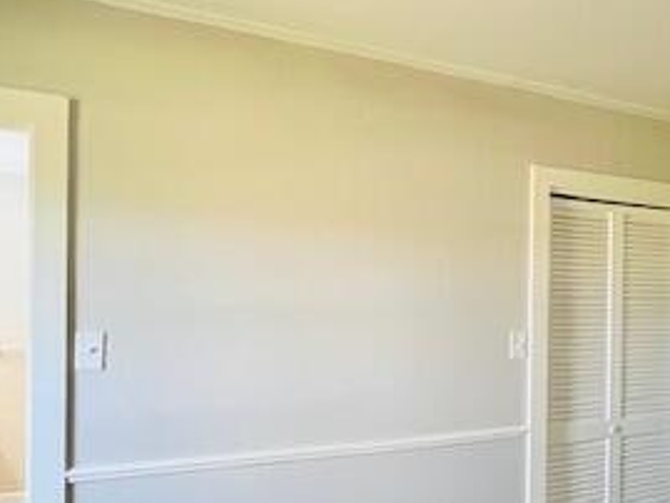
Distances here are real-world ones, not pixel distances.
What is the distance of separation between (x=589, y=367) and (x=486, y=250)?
0.80 metres

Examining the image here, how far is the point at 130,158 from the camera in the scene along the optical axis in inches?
87.4

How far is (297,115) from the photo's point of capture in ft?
7.91

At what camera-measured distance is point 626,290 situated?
293 cm

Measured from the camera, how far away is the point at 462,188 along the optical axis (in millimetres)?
2595

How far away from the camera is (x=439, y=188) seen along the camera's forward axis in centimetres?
256

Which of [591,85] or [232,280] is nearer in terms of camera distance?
[232,280]

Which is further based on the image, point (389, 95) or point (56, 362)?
point (389, 95)

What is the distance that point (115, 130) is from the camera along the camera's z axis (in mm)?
2214

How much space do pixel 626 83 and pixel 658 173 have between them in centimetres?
56

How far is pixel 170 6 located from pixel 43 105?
506 mm

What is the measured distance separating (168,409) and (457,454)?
111cm

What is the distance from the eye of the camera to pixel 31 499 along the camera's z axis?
205 cm

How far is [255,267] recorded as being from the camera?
7.61ft

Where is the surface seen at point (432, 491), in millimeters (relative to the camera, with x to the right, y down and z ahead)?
(397, 955, 2475)

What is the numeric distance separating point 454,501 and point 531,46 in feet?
5.86

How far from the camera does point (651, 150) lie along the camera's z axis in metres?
2.96

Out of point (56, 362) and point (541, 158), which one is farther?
point (541, 158)

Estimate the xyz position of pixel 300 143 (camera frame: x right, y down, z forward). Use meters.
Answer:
(-0.09, -0.37, 2.40)

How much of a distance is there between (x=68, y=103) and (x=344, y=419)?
1.35 m

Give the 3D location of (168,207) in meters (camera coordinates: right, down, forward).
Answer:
(-0.50, -0.13, 2.24)
